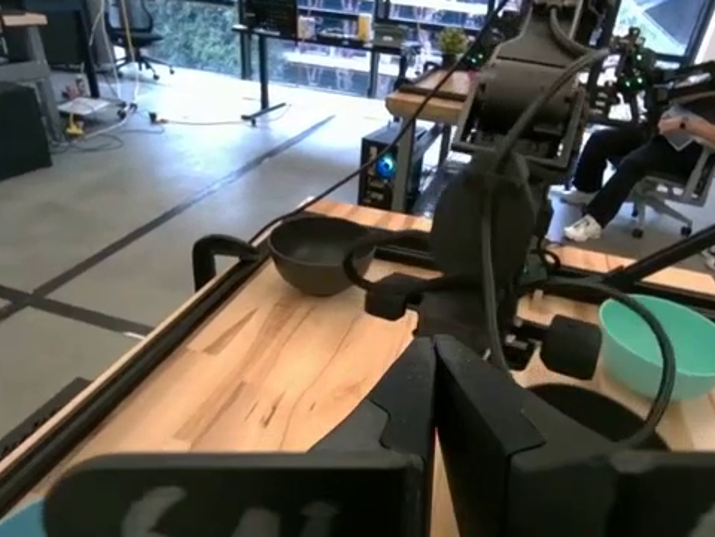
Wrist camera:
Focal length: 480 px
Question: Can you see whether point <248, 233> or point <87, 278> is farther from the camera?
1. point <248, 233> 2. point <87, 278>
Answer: 1

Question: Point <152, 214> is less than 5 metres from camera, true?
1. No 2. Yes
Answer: 2

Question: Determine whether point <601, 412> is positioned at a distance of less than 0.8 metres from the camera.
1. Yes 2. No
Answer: 1

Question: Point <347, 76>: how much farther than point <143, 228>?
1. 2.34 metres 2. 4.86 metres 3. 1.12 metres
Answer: 1

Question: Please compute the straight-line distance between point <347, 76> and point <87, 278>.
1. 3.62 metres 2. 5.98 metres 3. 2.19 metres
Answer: 1

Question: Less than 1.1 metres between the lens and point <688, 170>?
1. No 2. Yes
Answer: 1

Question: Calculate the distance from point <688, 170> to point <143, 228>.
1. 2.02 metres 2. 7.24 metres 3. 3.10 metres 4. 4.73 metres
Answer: 3

